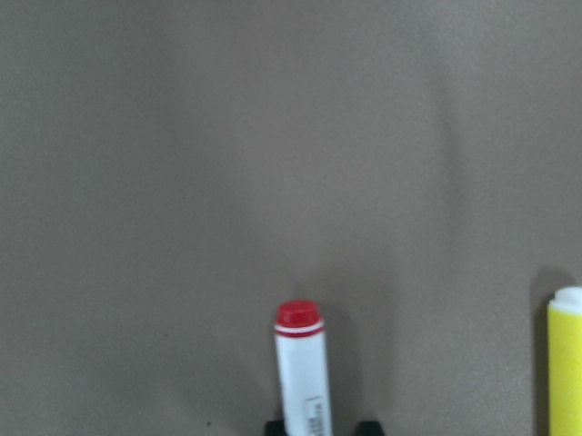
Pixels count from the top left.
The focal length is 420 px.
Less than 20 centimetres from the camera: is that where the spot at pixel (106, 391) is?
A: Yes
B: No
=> A
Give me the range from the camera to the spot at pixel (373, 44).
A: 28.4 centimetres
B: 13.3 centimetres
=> B
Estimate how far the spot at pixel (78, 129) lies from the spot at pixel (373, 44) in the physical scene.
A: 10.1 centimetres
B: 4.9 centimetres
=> A
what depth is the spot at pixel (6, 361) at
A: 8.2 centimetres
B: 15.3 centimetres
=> B
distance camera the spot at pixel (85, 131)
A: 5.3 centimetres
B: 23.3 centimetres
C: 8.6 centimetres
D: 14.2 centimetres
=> D
